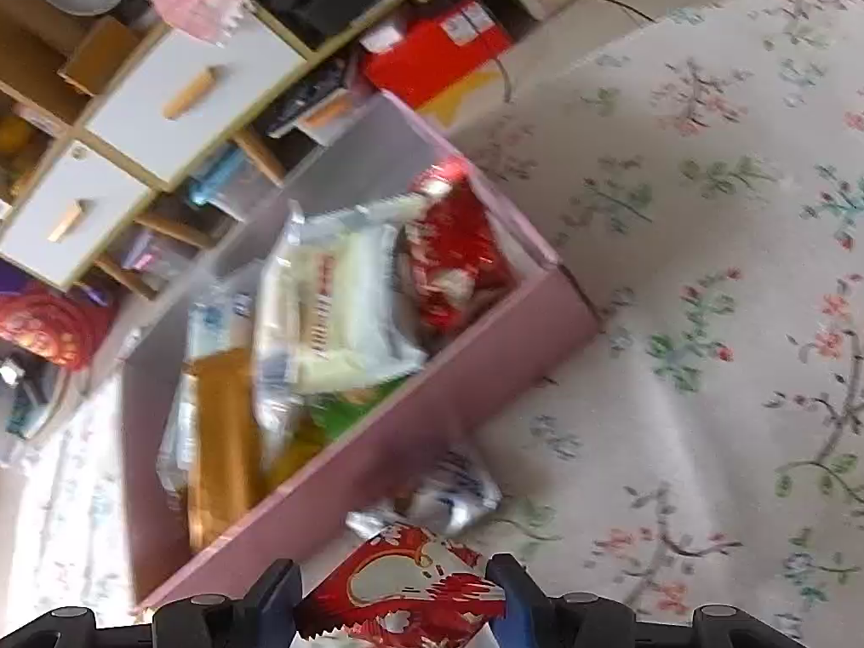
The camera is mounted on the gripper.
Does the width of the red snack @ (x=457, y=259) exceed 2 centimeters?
yes

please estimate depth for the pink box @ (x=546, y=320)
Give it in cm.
22.8 centimeters

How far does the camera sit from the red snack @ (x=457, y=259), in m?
0.236 meters

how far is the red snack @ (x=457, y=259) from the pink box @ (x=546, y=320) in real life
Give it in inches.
1.6 inches

